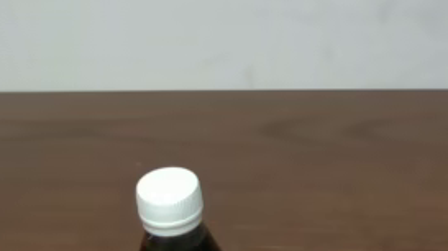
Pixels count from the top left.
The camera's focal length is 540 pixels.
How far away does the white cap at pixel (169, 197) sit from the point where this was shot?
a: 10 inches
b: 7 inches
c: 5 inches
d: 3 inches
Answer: a: 10 inches
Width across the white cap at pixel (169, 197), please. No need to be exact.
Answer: 1 inch
